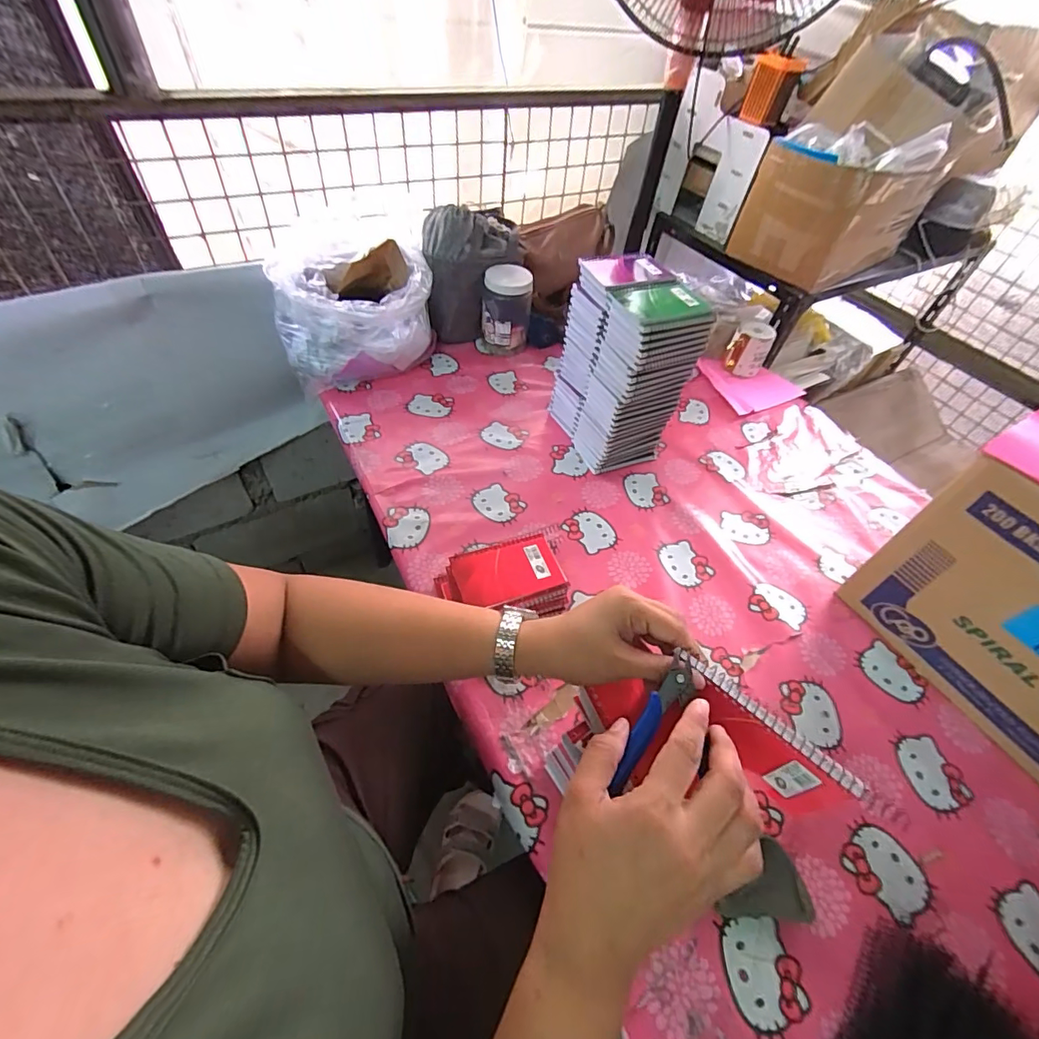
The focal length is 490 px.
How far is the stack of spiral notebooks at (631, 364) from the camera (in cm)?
83.0
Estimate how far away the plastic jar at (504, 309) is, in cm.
105.2
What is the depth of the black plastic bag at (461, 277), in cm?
104.0
